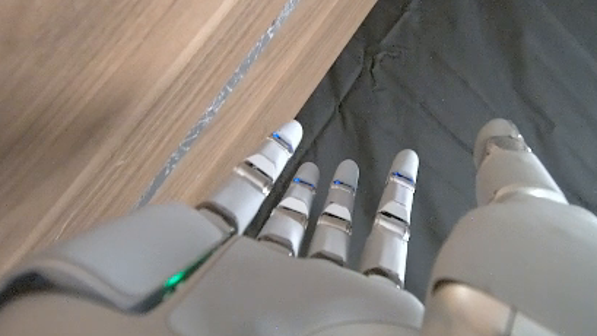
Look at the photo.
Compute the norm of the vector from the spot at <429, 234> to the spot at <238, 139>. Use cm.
37.4
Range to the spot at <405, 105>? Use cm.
60.7
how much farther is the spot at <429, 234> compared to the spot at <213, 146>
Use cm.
18.9
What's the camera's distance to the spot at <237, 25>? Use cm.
28.5
